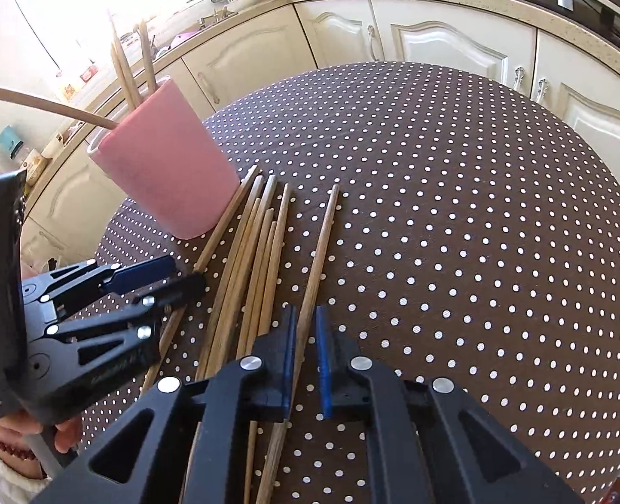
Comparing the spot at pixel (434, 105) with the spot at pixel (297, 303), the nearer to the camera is the spot at pixel (297, 303).
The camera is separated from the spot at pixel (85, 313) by 212 millimetres.
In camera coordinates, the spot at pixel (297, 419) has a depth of 118 millimetres.
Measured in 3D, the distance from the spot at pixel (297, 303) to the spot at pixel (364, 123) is 160 millimetres.
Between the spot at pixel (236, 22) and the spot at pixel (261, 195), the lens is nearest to the spot at pixel (261, 195).
